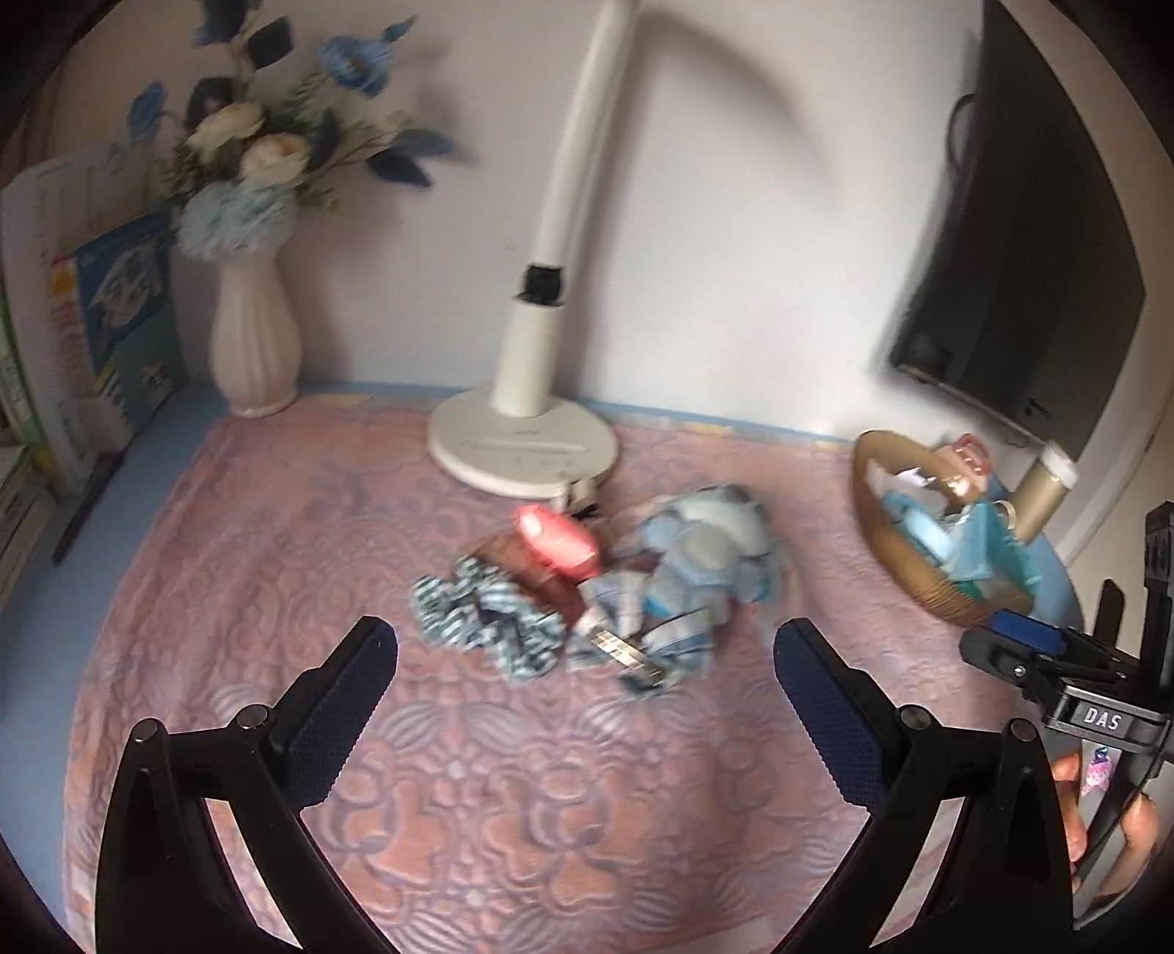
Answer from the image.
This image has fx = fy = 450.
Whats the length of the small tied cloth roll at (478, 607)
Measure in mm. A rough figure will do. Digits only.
82
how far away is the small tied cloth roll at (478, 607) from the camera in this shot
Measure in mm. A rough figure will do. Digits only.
221
